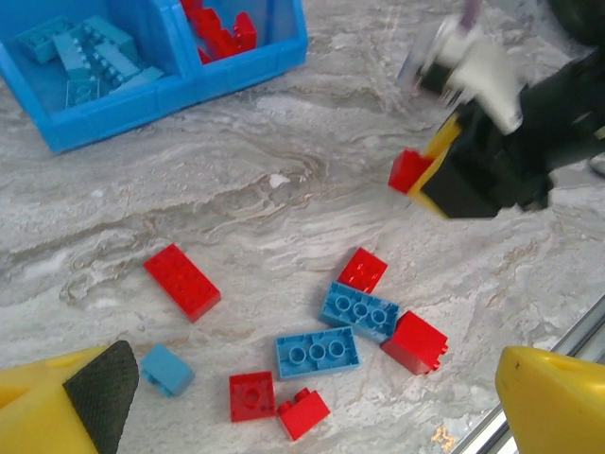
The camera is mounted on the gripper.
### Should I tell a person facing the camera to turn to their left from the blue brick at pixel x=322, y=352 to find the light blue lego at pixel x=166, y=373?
No.

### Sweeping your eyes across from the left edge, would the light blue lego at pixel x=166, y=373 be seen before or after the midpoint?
Before.

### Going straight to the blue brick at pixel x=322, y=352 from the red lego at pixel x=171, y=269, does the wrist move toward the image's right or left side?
Right.

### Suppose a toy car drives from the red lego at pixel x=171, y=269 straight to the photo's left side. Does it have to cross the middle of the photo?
No.

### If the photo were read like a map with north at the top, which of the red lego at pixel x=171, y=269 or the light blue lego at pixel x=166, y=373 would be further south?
The light blue lego.

